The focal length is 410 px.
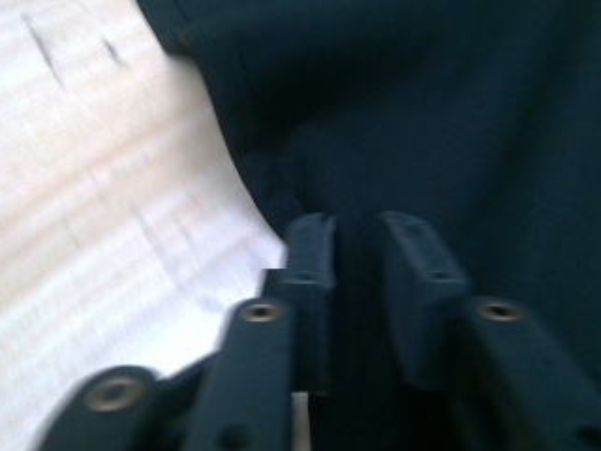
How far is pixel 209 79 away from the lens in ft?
0.373

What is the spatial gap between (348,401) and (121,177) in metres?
0.097

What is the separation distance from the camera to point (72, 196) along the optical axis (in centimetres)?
13.0

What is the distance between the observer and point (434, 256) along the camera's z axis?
0.266ft

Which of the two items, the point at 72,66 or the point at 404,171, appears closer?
the point at 404,171

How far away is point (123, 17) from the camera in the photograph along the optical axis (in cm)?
15.9

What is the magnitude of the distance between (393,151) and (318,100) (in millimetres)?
28

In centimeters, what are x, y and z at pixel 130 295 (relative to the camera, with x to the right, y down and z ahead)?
(-4.8, 2.0, 11.8)

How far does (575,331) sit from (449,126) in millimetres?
67

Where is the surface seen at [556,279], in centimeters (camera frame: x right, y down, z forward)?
(6.3, 1.3, 9.8)

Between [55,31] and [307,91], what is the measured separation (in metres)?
0.107

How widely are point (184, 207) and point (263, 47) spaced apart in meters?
0.053

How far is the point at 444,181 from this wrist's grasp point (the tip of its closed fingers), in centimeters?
3.4

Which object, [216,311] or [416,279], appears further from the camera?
[216,311]

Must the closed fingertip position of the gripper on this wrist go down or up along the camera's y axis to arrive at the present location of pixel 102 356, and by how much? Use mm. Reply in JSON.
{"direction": "down", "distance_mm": 28}

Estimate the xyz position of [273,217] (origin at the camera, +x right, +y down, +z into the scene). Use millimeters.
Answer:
(-7, -2, 112)

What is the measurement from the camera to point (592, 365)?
91 millimetres

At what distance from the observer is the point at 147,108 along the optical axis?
0.142 m

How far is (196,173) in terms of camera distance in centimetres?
13.2

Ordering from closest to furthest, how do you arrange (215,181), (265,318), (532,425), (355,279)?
(532,425) < (265,318) < (355,279) < (215,181)

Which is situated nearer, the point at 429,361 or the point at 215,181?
the point at 429,361

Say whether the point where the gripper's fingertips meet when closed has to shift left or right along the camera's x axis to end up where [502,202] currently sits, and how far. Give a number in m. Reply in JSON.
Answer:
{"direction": "right", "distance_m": 0.043}

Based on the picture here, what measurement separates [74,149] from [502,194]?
0.135m

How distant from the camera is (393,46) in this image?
0.431ft

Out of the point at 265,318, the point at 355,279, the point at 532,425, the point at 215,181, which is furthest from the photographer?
the point at 215,181

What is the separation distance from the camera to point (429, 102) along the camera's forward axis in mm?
132

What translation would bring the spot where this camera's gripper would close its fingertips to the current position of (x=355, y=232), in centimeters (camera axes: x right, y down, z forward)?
(0.1, -0.6, -0.9)
